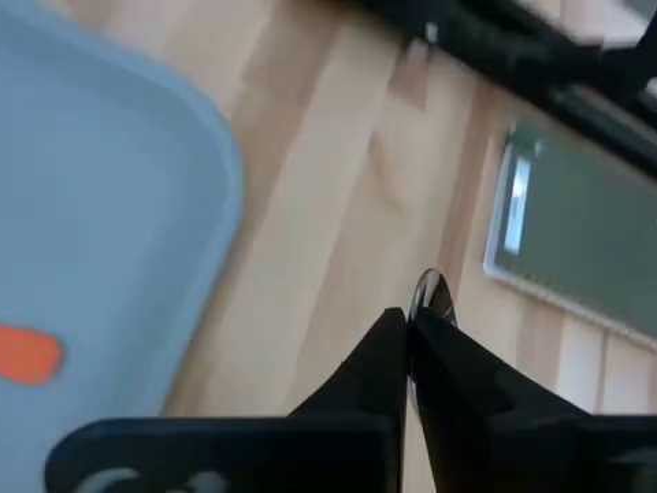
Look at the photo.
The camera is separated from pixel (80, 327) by 21 cm.
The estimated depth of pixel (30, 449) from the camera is 19 cm.
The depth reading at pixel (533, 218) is 31 cm.
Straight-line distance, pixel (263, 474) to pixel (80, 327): 21 cm.
